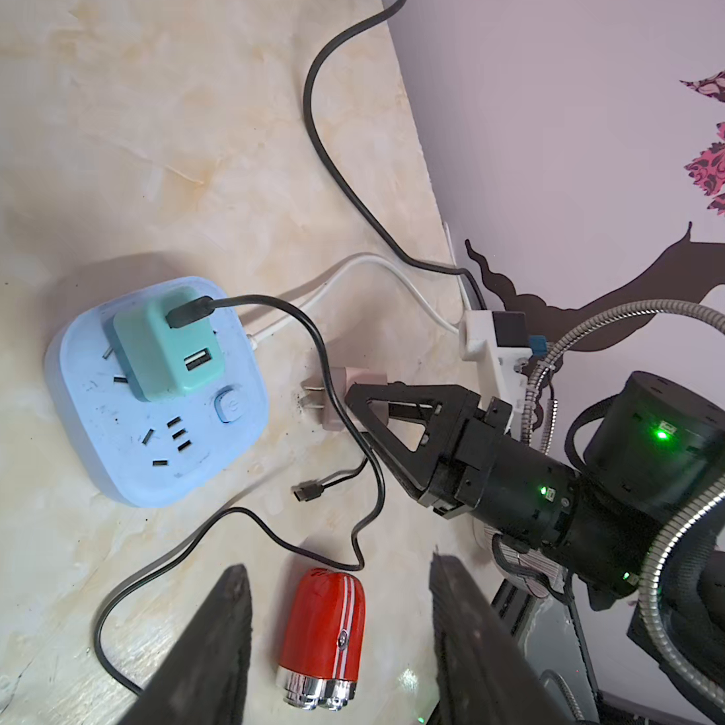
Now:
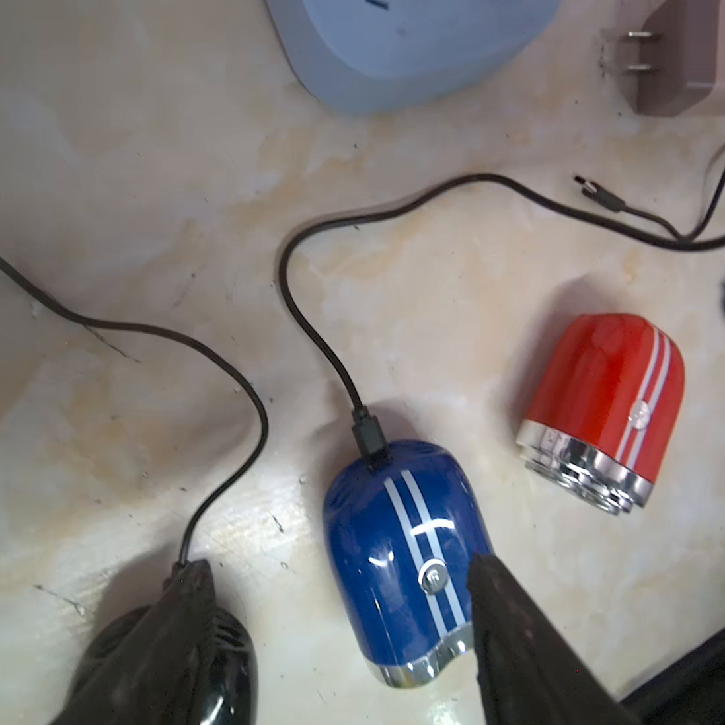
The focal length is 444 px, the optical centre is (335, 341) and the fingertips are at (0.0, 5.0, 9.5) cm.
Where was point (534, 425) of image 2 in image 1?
[284, 671]
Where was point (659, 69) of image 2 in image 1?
[327, 406]
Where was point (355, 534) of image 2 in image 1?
out of view
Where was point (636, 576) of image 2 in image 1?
out of view
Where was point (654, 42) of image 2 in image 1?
[323, 392]
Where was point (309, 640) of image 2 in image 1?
out of view
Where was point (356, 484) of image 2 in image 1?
out of view
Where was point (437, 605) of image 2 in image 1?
out of view
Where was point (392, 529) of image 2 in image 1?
out of view
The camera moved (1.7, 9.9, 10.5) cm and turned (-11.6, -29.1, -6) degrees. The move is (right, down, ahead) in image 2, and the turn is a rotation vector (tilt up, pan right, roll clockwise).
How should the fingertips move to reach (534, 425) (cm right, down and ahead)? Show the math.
Match in image 1: (284, 671)
Lens distortion: small, but non-square pixels can throw off triangulation
Depth ≈ 17.3 cm
Right of the camera ≈ 7.8 cm
Down from the camera ≈ 3.1 cm
Offset = (right, down, depth) − fingertips = (7.8, 3.1, 17.3) − (0.0, 5.0, 9.5) = (7.8, -1.9, 7.8) cm
Between the fingers? no
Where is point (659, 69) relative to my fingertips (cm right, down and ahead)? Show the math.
Match in image 1: (327, 406)
Lens distortion: small, but non-square pixels can throw off triangulation
Depth ≈ 19.4 cm
Right of the camera ≈ 14.2 cm
Down from the camera ≈ -11.2 cm
Offset = (right, down, depth) − fingertips = (14.2, -11.2, 19.4) − (0.0, 5.0, 9.5) = (14.2, -16.2, 9.9) cm
Between the fingers? no
